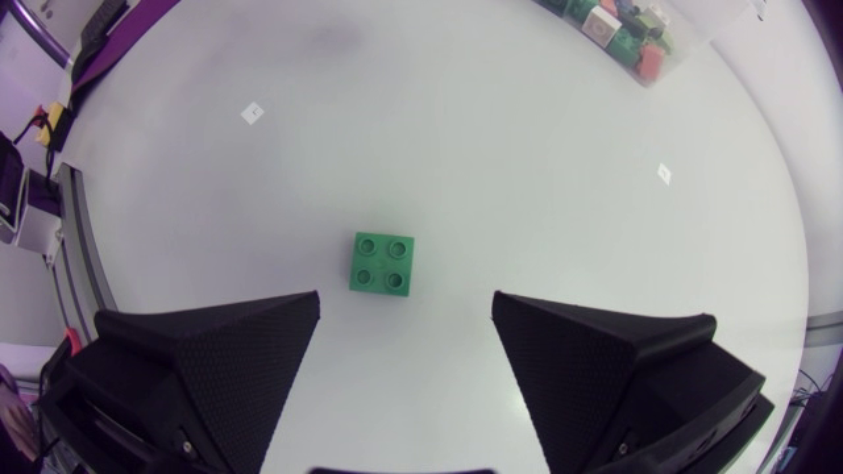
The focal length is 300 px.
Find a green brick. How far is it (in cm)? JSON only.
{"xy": [382, 261], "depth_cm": 15.5}
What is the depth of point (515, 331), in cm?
9.6
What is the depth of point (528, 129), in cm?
19.5
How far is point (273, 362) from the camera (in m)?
0.08
